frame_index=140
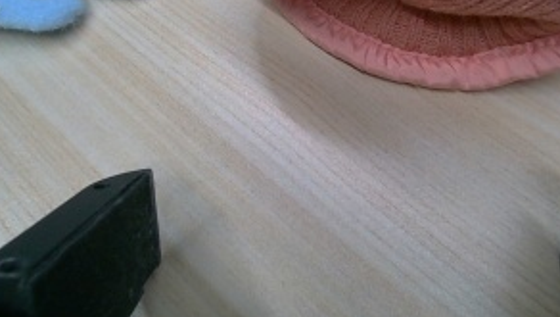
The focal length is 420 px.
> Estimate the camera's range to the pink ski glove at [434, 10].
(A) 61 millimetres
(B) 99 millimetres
B
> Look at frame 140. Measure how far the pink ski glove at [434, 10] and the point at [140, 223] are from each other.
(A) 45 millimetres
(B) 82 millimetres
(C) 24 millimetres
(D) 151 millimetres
B
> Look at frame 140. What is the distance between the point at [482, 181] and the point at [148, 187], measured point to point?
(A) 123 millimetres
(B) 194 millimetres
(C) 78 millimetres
C
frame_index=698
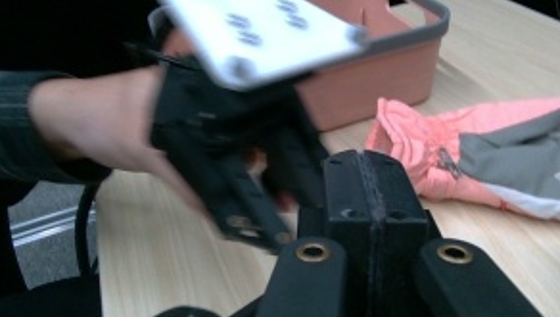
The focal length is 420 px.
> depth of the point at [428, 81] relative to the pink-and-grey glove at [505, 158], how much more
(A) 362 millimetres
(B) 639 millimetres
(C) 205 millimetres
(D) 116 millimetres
D
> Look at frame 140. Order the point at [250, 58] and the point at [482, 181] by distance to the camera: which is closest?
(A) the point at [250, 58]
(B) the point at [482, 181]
B
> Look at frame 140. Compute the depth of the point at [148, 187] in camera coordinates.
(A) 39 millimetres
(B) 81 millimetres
B
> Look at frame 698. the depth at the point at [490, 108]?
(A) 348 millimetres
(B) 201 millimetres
A
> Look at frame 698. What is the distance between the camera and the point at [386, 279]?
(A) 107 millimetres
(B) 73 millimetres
B
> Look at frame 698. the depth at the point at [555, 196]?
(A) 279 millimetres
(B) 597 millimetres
A
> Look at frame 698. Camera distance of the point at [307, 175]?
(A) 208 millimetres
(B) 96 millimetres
A
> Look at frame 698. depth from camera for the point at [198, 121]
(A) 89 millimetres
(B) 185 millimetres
B
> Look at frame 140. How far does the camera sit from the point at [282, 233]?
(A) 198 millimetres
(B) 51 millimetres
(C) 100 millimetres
C
